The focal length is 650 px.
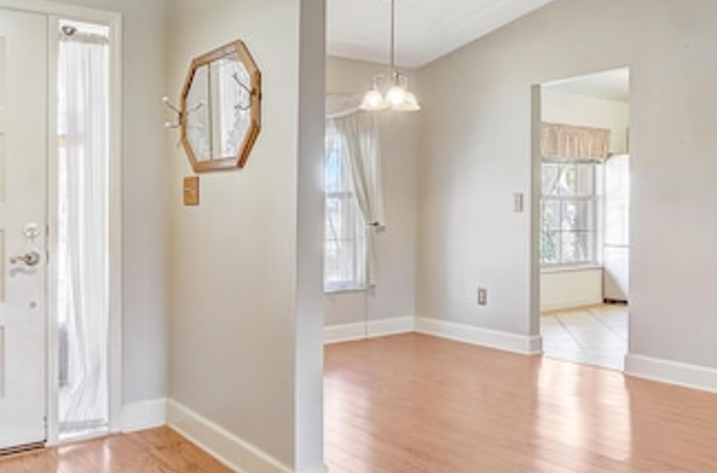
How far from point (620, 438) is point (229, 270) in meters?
2.21

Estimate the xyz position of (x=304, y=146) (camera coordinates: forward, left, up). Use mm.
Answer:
(2684, 213, 373)

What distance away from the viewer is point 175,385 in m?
3.75

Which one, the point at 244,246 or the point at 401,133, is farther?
the point at 401,133

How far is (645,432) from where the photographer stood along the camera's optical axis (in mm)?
3513

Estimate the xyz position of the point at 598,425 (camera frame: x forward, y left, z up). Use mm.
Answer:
(3637, -1359, -1055)

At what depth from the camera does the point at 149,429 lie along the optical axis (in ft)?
12.3

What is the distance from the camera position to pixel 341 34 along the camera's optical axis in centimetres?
551

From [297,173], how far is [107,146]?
145 cm

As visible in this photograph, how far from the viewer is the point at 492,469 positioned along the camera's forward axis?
306cm

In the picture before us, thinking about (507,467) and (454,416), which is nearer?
(507,467)

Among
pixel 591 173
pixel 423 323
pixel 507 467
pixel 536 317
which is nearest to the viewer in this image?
pixel 507 467

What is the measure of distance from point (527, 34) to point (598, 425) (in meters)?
3.23

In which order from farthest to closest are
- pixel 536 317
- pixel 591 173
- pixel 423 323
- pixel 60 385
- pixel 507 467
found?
pixel 591 173 > pixel 423 323 > pixel 536 317 > pixel 60 385 > pixel 507 467

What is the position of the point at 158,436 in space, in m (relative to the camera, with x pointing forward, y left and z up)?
(3.64, 1.04, -1.05)

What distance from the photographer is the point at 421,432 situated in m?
3.62

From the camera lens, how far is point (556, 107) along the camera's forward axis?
749cm

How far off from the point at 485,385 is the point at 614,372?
1052 mm

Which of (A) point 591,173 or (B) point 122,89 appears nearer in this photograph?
(B) point 122,89

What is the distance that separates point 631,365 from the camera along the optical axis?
4.69 m

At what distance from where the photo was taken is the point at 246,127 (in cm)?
303

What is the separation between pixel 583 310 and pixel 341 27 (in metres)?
4.54

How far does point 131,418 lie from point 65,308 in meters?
0.69
